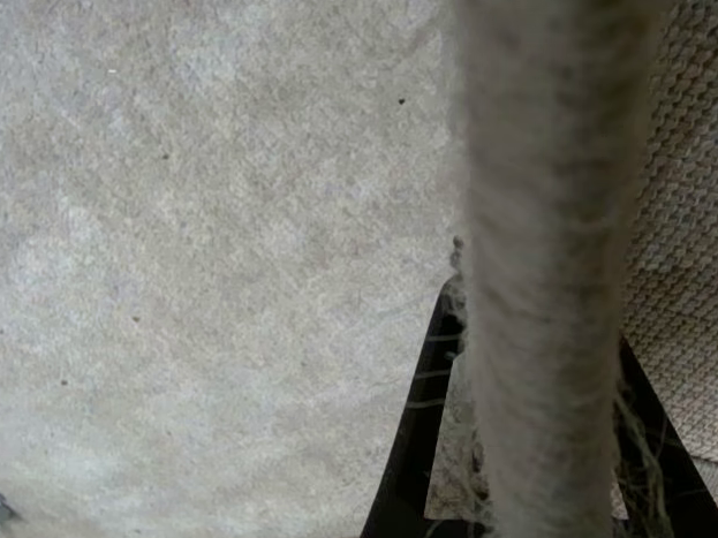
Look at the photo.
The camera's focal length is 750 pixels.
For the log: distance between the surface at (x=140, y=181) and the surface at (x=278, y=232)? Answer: 5.9 centimeters.
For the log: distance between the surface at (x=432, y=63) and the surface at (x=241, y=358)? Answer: 20.0 centimeters.
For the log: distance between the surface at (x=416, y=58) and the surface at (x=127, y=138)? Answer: 12.4 centimeters.
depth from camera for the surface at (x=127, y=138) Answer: 31.0 centimeters.
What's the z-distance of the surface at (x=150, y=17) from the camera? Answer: 27.0 centimeters.
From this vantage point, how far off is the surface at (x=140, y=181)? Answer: 32.5 centimeters.
